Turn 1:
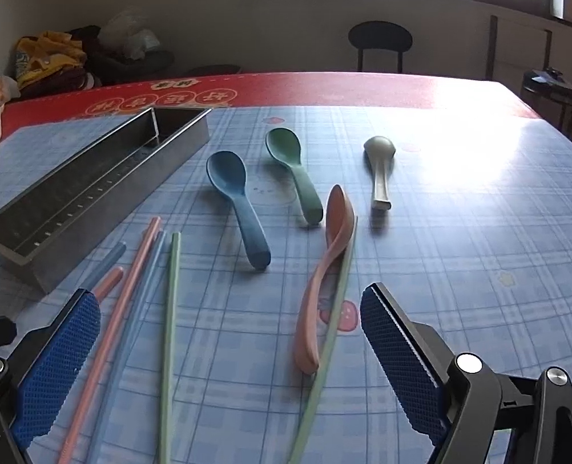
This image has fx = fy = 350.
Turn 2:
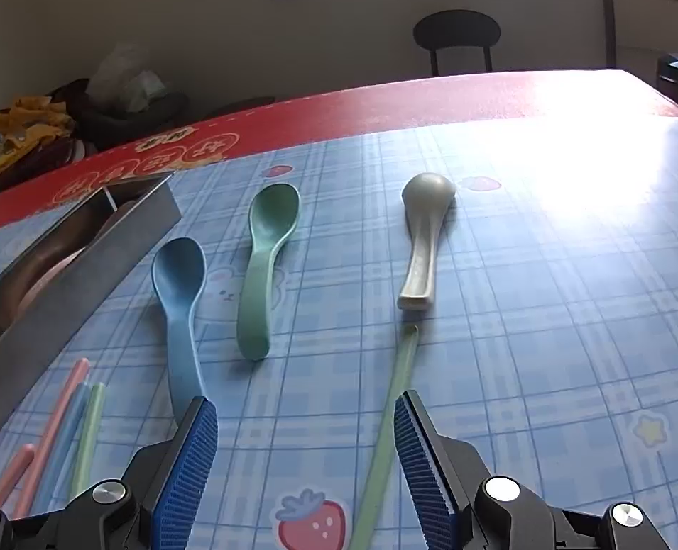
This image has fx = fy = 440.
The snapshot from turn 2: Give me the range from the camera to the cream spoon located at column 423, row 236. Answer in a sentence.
The cream spoon located at column 423, row 236 appears at a camera distance of 0.249 m.
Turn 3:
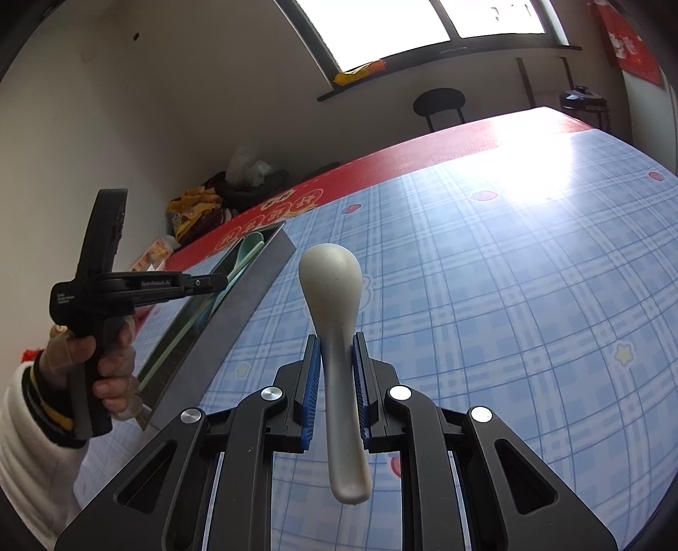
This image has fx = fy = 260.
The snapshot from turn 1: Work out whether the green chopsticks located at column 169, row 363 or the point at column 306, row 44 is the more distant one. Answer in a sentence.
Of the green chopsticks located at column 169, row 363 and the point at column 306, row 44, the one sitting further away is the point at column 306, row 44.
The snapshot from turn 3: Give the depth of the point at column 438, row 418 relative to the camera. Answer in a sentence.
The distance between the lens and the point at column 438, row 418 is 0.065 m.
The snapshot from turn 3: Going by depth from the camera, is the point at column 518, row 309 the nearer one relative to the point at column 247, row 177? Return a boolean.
true
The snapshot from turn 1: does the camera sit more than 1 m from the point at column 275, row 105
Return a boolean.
false
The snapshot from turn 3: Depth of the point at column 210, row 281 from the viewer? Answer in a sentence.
By my estimate, the point at column 210, row 281 is 0.245 m from the camera.
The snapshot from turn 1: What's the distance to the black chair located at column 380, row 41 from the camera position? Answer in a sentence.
By my estimate, the black chair located at column 380, row 41 is 1.152 m from the camera.
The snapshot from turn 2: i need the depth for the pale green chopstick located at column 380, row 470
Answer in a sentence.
The camera's distance to the pale green chopstick located at column 380, row 470 comes out to 0.148 m.
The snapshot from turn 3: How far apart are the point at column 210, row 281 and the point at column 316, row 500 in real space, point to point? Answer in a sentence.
From the point at column 210, row 281 to the point at column 316, row 500 it is 0.217 m.
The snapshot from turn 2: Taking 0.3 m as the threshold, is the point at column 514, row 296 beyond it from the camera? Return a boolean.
false
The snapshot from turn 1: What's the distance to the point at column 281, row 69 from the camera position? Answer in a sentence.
The camera is separated from the point at column 281, row 69 by 1.306 m.
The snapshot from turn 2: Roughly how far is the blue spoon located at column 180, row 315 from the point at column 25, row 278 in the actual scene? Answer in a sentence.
The straight-line distance between the blue spoon located at column 180, row 315 and the point at column 25, row 278 is 0.180 m.
